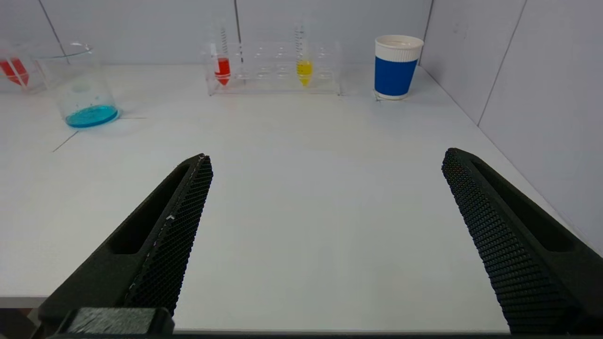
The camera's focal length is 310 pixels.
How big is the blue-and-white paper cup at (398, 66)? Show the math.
Actual span ≈ 10.9 cm
Edge pixels: (398, 99), (399, 35)
Span in the image = √((399 - 398)² + (99 - 35)²) = 64 px
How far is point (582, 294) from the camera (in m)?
0.064
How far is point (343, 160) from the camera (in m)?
0.379
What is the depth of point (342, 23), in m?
0.637
